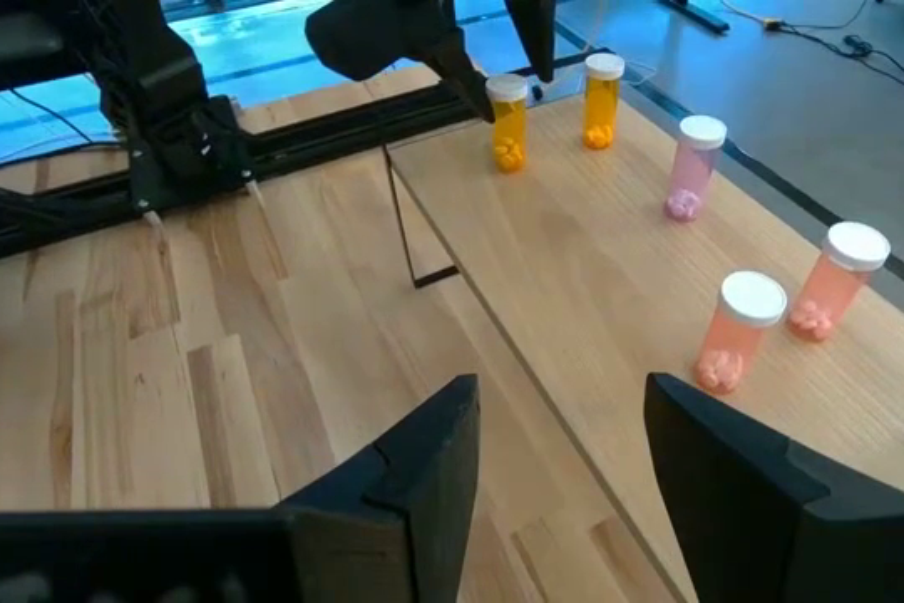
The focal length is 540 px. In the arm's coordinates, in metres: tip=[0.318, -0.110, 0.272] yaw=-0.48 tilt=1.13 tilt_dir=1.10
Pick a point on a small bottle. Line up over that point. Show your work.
Small bottle: at (856, 248)
Where the gripper would land: below the image
Gap right in the image: about 0.139 m
Gap up in the image: about 0.122 m
Image right, in the arm's axes = (cos(yaw), sin(yaw)) = (cos(-0.48), sin(-0.48)) = (0.887, -0.462)
Image up, in the arm's axes = (-sin(yaw), cos(yaw)) = (0.462, 0.887)
Move = gap right * image right + gap up * image up = 0.139 * (0.887, -0.462) + 0.122 * (0.462, 0.887) = (0.180, 0.044) m
New position = tip + move = (0.318, -0.110) + (0.180, 0.044) = (0.498, -0.066) m
Distance to move = sqrt(0.180^2 + 0.044^2) = 0.185 m
Already lined up (within 0.02 m)? 0.185 >= 0.02, so no
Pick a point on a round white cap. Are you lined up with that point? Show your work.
Round white cap: at (752, 293)
Where the gripper would land: below the image
Gap right in the image: about 0.084 m
Gap up in the image: about 0.096 m
Image right, in the arm's axes = (cos(yaw), sin(yaw)) = (cos(-0.48), sin(-0.48)) = (0.887, -0.462)
Image up, in the arm's axes = (-sin(yaw), cos(yaw)) = (0.462, 0.887)
Move = gap right * image right + gap up * image up = 0.084 * (0.887, -0.462) + 0.096 * (0.462, 0.887) = (0.119, 0.046) m
New position = tip + move = (0.318, -0.110) + (0.119, 0.046) = (0.437, -0.064) m
Distance to move = sqrt(0.119^2 + 0.046^2) = 0.128 m
Lined up (within 0.02 m)? 0.128 >= 0.02, so no
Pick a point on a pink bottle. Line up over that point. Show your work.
Pink bottle: at (703, 133)
Where the gripper would land: below the image
Gap right in the image: about 0.093 m
Gap up in the image: about 0.218 m
Image right, in the arm's axes = (cos(yaw), sin(yaw)) = (cos(-0.48), sin(-0.48)) = (0.887, -0.462)
Image up, in the arm's axes = (-sin(yaw), cos(yaw)) = (0.462, 0.887)
Move = gap right * image right + gap up * image up = 0.093 * (0.887, -0.462) + 0.218 * (0.462, 0.887) = (0.183, 0.150) m
New position = tip + move = (0.318, -0.110) + (0.183, 0.150) = (0.501, 0.040) m
Distance to move = sqrt(0.183^2 + 0.150^2) = 0.237 m
Already lined up (within 0.02 m)? 0.237 >= 0.02, so no
